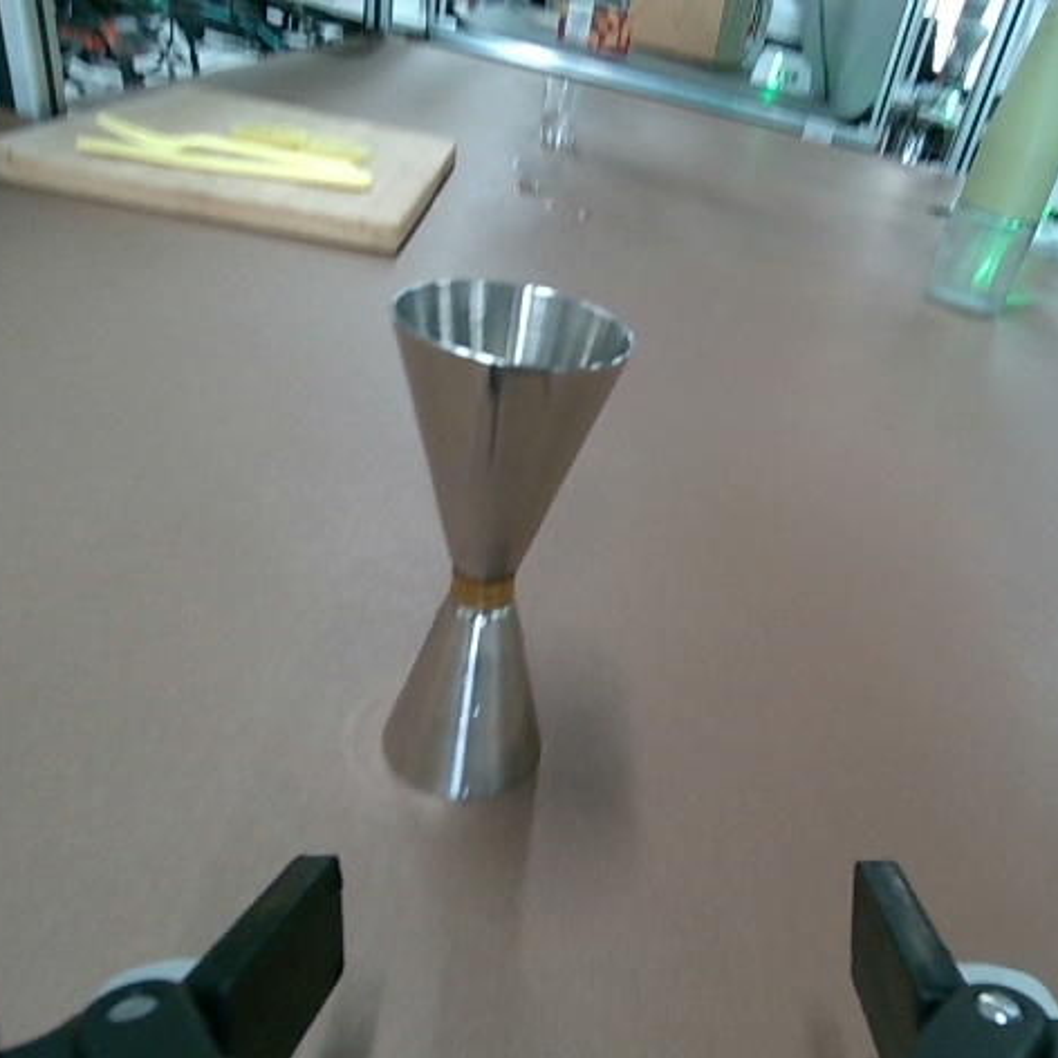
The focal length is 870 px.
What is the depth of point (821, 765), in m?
0.251
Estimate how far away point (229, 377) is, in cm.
36.9
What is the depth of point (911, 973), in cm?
11.4
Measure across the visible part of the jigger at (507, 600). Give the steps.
Actual size ≈ 12.3 cm
Edge pixels: (503, 793), (514, 284)
Size in the image = √((514 - 503)² + (793 - 284)²) = 509 px
